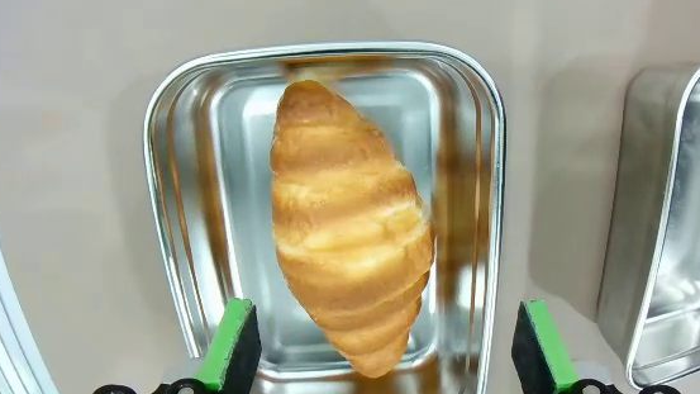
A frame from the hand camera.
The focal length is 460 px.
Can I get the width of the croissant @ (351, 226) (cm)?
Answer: 6.5
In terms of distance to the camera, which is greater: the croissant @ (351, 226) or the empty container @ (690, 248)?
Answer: empty container
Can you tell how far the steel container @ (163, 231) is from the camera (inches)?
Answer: 6.1
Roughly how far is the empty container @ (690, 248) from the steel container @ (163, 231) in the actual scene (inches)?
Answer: 12.0
